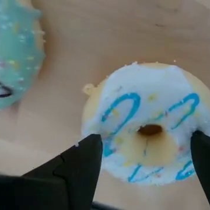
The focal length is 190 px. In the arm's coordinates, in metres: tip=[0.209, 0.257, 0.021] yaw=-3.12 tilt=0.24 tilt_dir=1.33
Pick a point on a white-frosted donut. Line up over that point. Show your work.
White-frosted donut: at (151, 131)
Going straight down, the gripper lands at: (146, 126)
Gap right in the image ~ 0.004 m
Gap up in the image ~ -0.005 m
Image right, in the arm's axes = (cos(yaw), sin(yaw)) = (cos(-3.12), sin(-3.12)) = (-1.000, -0.022)
Image up, in the arm's axes = (-sin(yaw), cos(yaw)) = (0.022, -1.000)
Move = gap right * image right + gap up * image up = 0.004 * (-1.000, -0.022) + (-0.005) * (0.022, -1.000) = (-0.004, 0.005) m
Goal = tip + move = (0.209, 0.257) + (-0.004, 0.005) = (0.205, 0.262) m
Distance to move = sqrt((-0.004)**2 + 0.005**2) = 0.006 m
Lined up before the move (within 0.02 m)? 0.006 < 0.02, so yes
